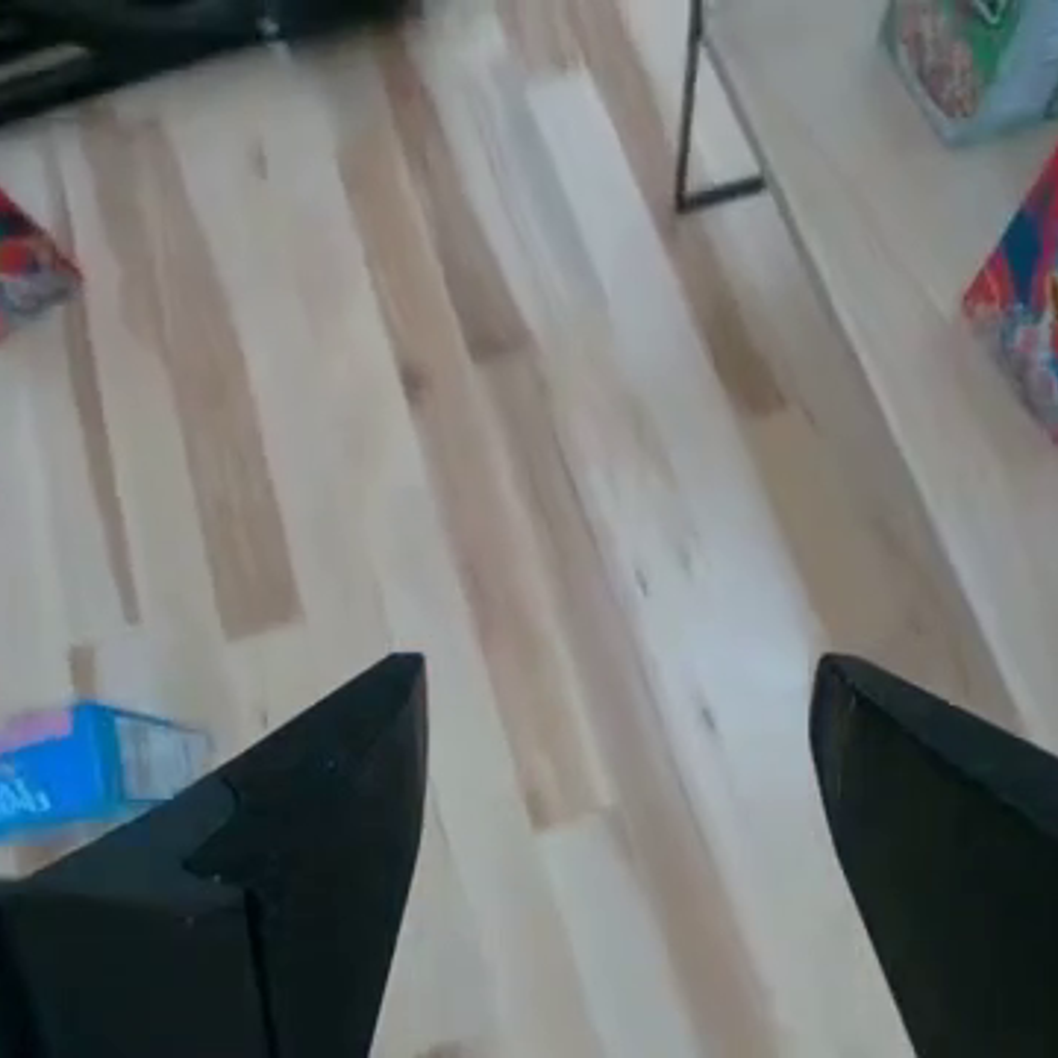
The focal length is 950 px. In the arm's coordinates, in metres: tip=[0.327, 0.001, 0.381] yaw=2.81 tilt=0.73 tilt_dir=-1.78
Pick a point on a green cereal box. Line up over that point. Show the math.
Green cereal box: at (985, 54)
Going straight down, the gripper lands at: (641, 851)
Error right in the image: about 0.144 m
Error up in the image: about 0.282 m
Image right, in the arm's axes = (cos(yaw), sin(yaw)) = (cos(2.81), sin(2.81)) = (-0.946, 0.326)
Image up, in the arm's axes = (-sin(yaw), cos(yaw)) = (-0.326, -0.946)
Move = error right * image right + error up * image up = 0.144 * (-0.946, 0.326) + 0.282 * (-0.326, -0.946) = (-0.228, -0.220) m
Goal = tip + move = (0.327, 0.001) + (-0.228, -0.220) = (0.099, -0.219) m
Length of the move = sqrt((-0.228)^2 + (-0.220)^2) = 0.317 m
Already lined up (within 0.02 m)? 0.317 >= 0.02, so no
